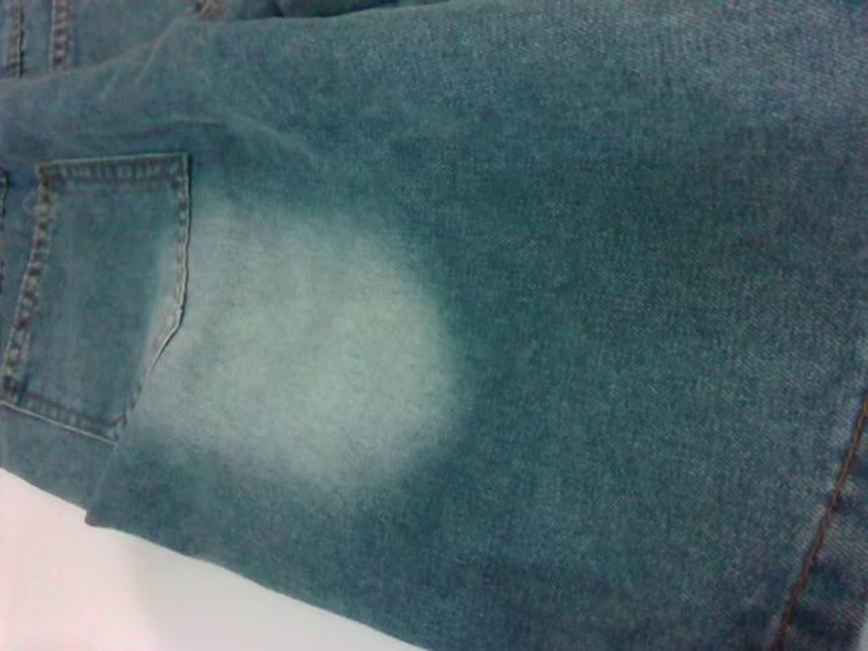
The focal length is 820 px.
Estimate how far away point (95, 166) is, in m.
0.34
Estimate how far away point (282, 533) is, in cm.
27.0
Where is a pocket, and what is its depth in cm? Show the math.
Pixel: (103, 285)
Endpoints: (75, 428), (124, 156)
Size in pixels = √((124 - 75)² + (428 - 156)²) = 276 px
True size ≈ 11.3 cm
Depth = focal length · true size / size in pixels = 820 · 11.3 / 276 = 33.6 cm
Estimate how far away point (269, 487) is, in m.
0.28
